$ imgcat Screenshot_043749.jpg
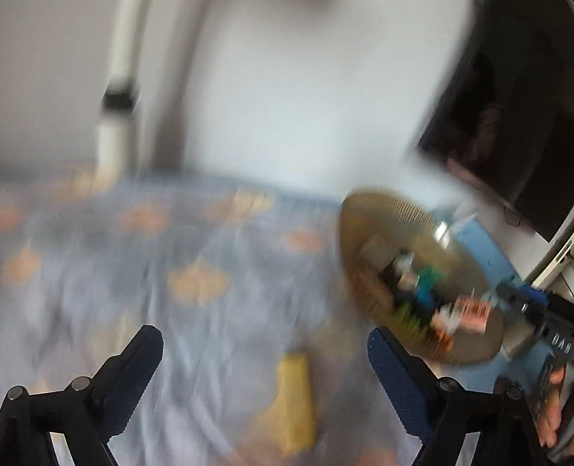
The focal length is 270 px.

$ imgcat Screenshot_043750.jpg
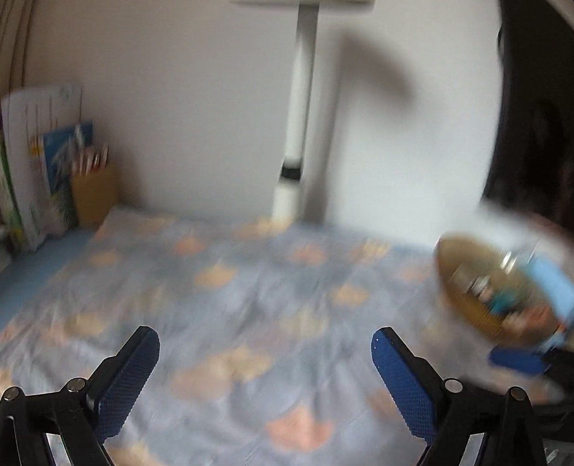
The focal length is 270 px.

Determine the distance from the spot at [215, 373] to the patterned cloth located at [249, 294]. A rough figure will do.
12 cm
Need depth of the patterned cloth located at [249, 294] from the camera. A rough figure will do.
The patterned cloth located at [249, 294] sits about 32 cm away.
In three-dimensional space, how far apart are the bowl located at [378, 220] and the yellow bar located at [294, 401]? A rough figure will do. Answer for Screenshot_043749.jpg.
About 27 cm apart.
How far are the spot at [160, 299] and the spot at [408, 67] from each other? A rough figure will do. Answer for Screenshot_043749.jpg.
I'd say 42 cm.
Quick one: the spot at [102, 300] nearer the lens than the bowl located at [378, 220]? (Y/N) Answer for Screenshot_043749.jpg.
Y
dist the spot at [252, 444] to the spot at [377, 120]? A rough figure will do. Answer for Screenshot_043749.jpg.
~41 cm
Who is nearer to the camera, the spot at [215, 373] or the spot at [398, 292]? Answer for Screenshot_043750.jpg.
Going with the spot at [215, 373].
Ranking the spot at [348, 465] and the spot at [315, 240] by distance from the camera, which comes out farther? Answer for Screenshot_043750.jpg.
The spot at [315, 240], by depth.
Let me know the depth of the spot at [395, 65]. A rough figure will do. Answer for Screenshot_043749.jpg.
I'd estimate 30 cm.
